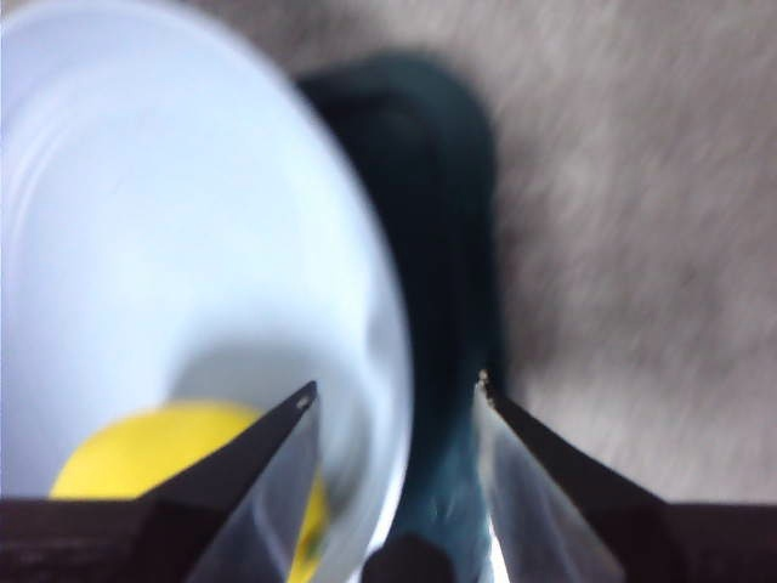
Query: If every pixel's y were replaced by height minus y, which side would the lemon at (159, 467) land on, left or right?
Result: Left.
Query: Pushing the lemon at (159, 467) leftward: does that bring it nearer the image centre?
Result: No.
